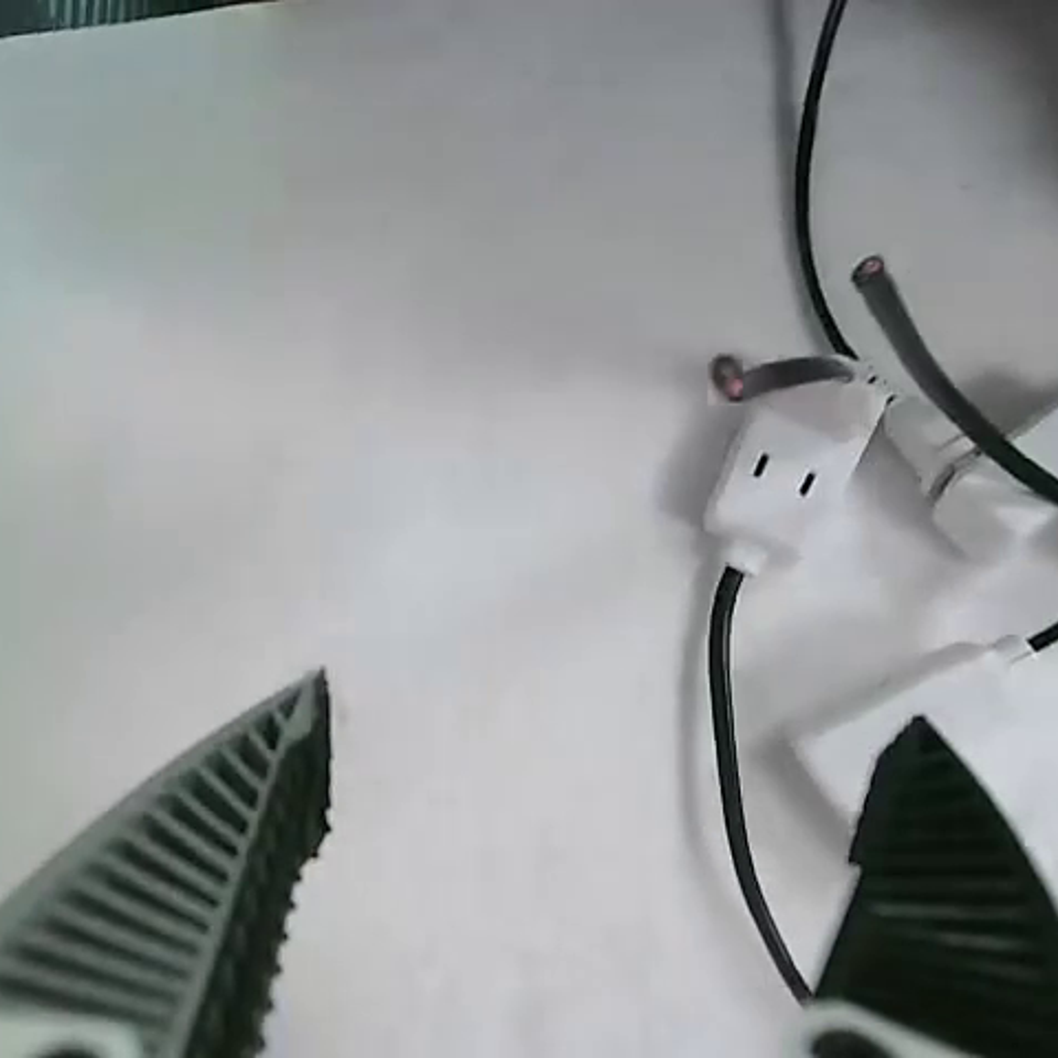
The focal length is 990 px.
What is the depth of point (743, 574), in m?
0.263
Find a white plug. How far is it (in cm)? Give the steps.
Position in the image: (799, 446)
Opposite edges: (739, 567), (827, 382)
Size in the image = √((827 − 739)² + (567 − 382)²) = 205 px
True size ≈ 5.6 cm
Distance from the camera = focal length × true size / size in the image = 990 × 5.6 / 205 = 27.0 cm
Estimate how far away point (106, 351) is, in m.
0.324
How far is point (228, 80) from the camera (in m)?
0.338
